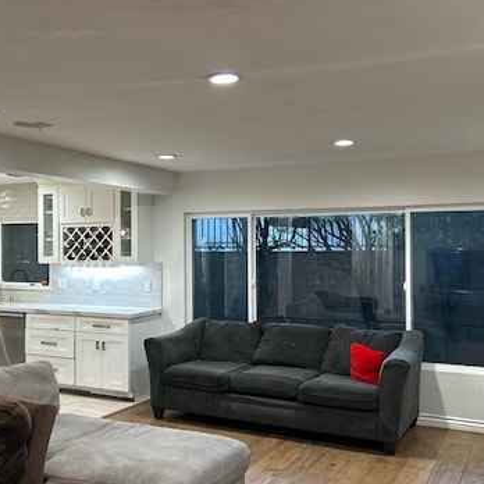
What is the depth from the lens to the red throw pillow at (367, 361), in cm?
529.3
